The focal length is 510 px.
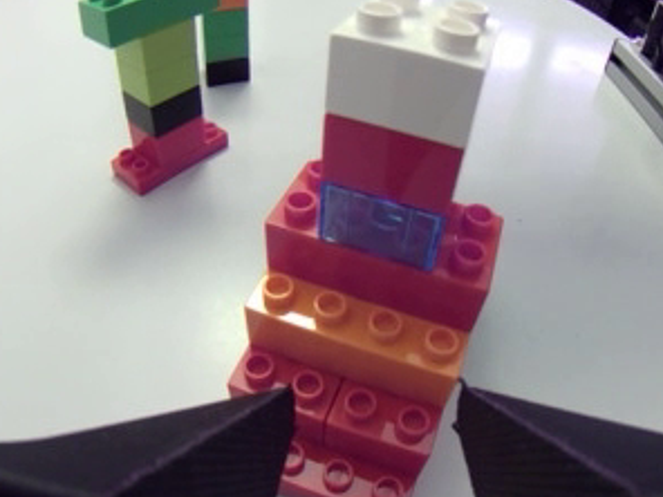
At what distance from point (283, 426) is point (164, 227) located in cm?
14.7

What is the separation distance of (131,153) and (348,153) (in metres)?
0.191

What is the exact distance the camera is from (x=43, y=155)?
28.2 cm

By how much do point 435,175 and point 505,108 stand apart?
271 millimetres

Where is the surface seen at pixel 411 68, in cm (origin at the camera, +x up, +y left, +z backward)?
(3.5, -1.5, -9.4)

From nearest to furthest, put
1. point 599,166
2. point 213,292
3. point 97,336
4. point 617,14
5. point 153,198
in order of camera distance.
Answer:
point 97,336
point 213,292
point 153,198
point 599,166
point 617,14

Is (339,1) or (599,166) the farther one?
(339,1)

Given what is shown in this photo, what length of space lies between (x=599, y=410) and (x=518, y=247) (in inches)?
3.71

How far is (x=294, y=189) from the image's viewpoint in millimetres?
143

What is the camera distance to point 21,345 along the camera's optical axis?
190 mm

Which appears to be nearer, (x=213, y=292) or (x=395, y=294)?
(x=395, y=294)

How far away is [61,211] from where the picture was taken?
0.248 meters

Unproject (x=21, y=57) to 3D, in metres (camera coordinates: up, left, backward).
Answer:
(0.179, 0.294, -0.389)

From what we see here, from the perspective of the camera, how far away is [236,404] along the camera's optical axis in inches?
4.27

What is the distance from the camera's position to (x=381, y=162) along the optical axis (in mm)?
111

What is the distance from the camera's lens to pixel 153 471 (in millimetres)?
66

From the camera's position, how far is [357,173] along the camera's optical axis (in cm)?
11.6

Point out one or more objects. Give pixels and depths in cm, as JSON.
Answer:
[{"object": "stepped duplo tower", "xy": [377, 236], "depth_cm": 12.7}]
